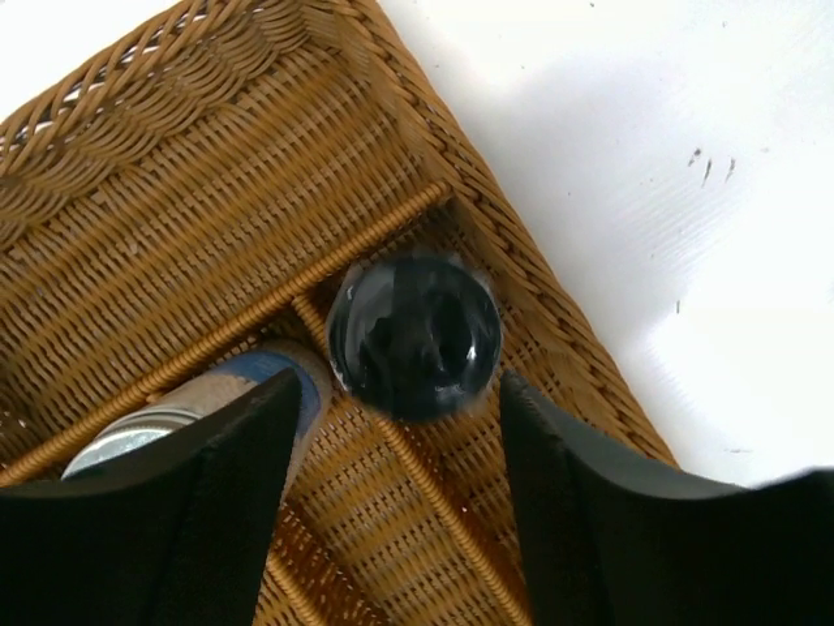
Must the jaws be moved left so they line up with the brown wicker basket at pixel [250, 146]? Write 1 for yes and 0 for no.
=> 1
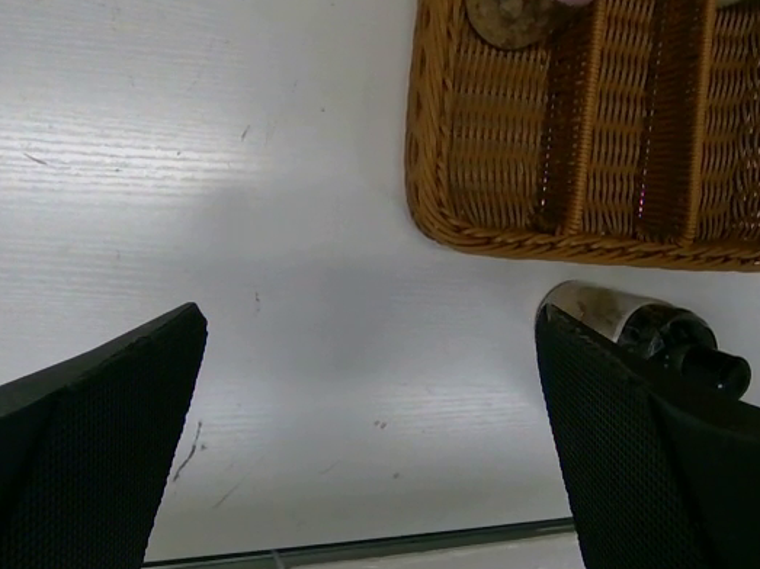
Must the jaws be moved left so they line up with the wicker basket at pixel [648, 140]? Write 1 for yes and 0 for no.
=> 0
